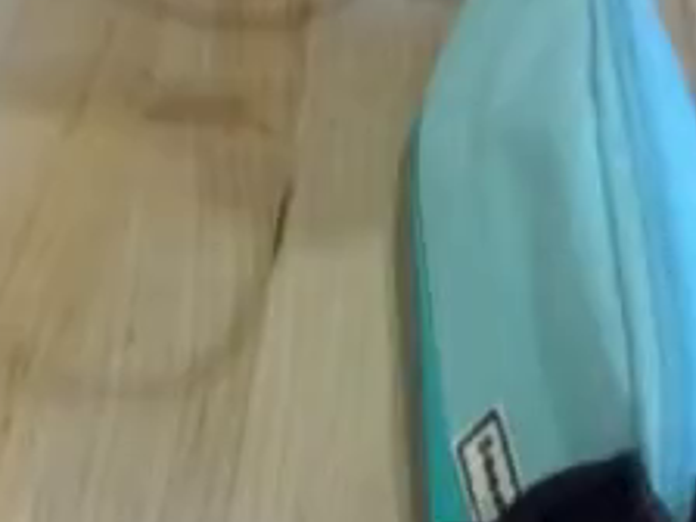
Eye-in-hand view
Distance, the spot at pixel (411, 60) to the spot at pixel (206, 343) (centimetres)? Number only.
13.0
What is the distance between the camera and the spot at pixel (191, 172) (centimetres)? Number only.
34.2
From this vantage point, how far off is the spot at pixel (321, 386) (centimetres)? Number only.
30.1
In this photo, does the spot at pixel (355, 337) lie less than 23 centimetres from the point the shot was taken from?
no
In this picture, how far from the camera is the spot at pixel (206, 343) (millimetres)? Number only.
306
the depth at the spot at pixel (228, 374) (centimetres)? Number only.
30.1
